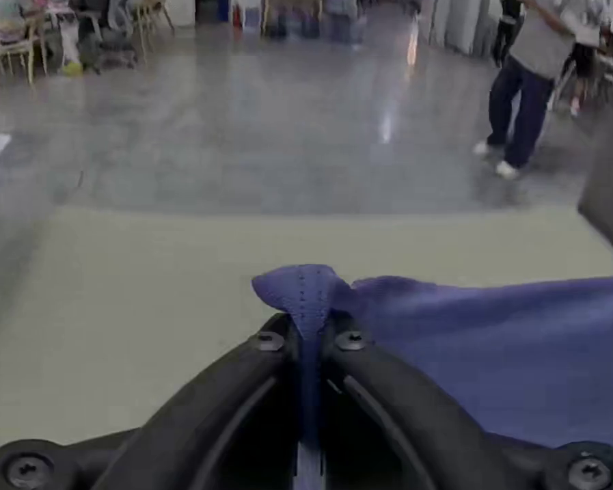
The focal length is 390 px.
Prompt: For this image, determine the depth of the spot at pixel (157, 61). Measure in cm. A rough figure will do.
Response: 405 cm

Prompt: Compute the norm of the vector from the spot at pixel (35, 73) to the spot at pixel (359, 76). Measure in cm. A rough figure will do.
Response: 390 cm

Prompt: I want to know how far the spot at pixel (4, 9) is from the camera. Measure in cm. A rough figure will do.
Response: 267 cm

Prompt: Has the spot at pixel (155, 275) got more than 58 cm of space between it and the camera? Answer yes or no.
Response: yes

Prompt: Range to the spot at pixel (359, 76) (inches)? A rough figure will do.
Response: 164 in

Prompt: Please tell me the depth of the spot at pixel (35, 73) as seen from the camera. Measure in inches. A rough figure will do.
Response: 138 in

